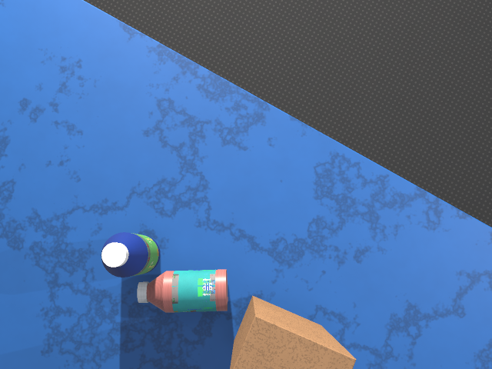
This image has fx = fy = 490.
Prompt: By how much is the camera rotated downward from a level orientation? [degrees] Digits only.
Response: 82

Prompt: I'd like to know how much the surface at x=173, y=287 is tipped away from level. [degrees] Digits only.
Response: 14

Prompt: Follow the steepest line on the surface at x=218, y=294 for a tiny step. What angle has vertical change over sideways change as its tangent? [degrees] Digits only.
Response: 6

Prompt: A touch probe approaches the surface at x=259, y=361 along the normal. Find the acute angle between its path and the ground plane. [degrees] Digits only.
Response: 90

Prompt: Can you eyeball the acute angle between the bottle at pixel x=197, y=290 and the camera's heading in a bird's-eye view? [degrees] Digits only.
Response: 89

